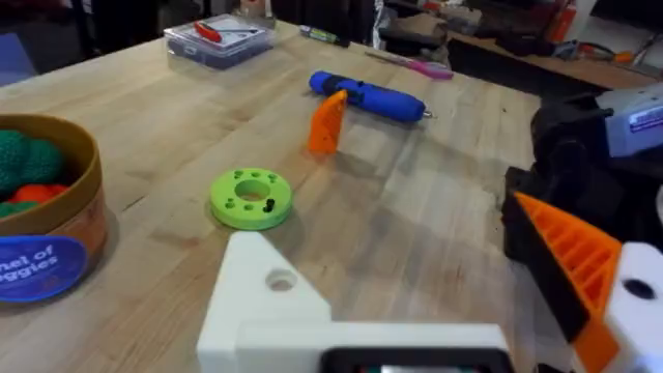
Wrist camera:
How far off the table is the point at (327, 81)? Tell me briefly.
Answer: It's 3.1 cm up.
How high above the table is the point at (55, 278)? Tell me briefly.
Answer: It's 2.7 cm up.
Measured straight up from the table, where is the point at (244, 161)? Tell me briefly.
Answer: It's 0.0 cm up.
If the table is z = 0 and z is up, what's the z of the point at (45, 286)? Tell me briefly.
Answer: Its height is 2.4 cm.
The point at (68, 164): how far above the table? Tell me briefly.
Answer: Its height is 6.5 cm.
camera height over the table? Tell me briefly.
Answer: The camera is at 28.3 cm.
